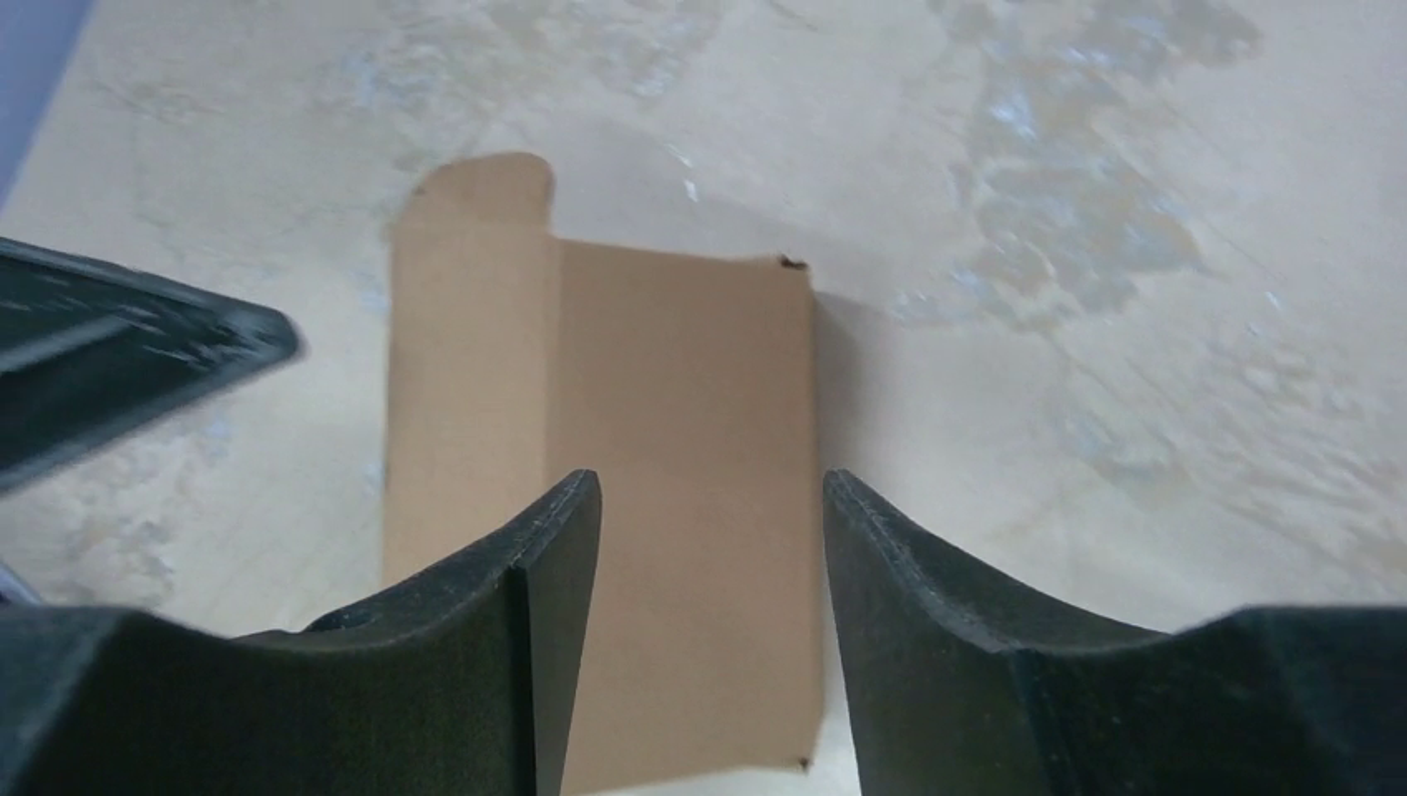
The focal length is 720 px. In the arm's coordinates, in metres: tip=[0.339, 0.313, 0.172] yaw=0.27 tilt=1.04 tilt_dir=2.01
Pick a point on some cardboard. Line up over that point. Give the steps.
Cardboard: pixel (613, 360)
Where the gripper would land: (801, 489)
Error right in the picture ~ -0.054 m
Error up in the picture ~ 0.041 m
Picture right, in the arm's axes = (cos(yaw), sin(yaw)) = (cos(0.27), sin(0.27)) = (0.964, 0.267)
Picture up, in the arm's axes = (-sin(yaw), cos(yaw)) = (-0.267, 0.964)
Move = error right * picture right + error up * picture up = -0.054 * (0.964, 0.267) + 0.041 * (-0.267, 0.964) = (-0.063, 0.025) m
Goal = tip + move = (0.339, 0.313) + (-0.063, 0.025) = (0.276, 0.338) m
Distance to move = sqrt((-0.063)**2 + 0.025**2) = 0.068 m
Lined up already (within 0.02 m)? 0.068 >= 0.02, so no
